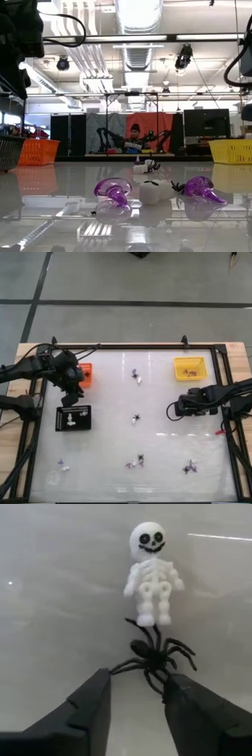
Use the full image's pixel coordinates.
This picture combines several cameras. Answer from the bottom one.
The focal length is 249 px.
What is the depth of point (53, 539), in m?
0.084
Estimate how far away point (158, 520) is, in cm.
8.2
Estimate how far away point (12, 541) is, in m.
0.085
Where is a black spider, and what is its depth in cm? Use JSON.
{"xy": [155, 657], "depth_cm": 9.2}
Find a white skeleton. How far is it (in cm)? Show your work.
Position in the image: (152, 574)
Endpoints: (132, 532), (167, 624)
Size in the image = sqrt((167 - 132)**2 + (624 - 532)**2) = 98 px
True size ~ 3.3 cm
Distance from the camera = focal length * true size / size in the image = 249 * 3.3 / 98 = 8.4 cm
